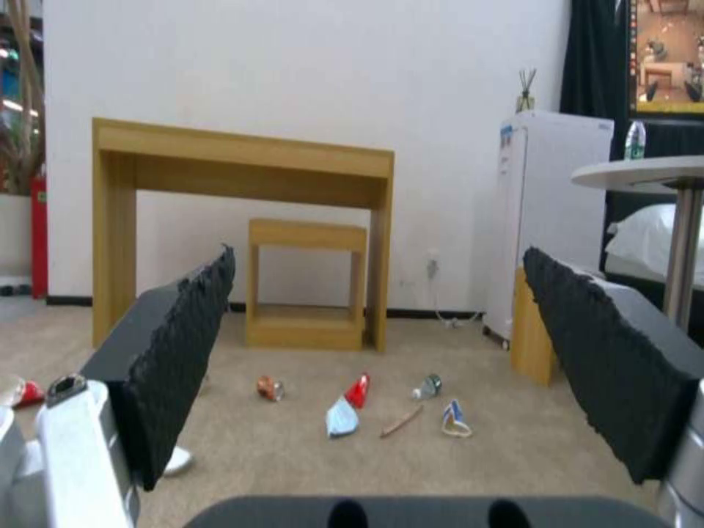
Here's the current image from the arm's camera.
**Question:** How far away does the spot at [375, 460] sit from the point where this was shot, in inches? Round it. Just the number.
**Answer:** 40

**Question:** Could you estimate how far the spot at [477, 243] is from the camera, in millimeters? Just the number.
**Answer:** 2544

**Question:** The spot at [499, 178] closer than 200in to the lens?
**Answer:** yes

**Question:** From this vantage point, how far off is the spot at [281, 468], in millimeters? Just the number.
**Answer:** 959

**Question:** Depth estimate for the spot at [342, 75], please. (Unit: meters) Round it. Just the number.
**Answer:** 2.31

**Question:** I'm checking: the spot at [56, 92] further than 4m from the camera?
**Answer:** no

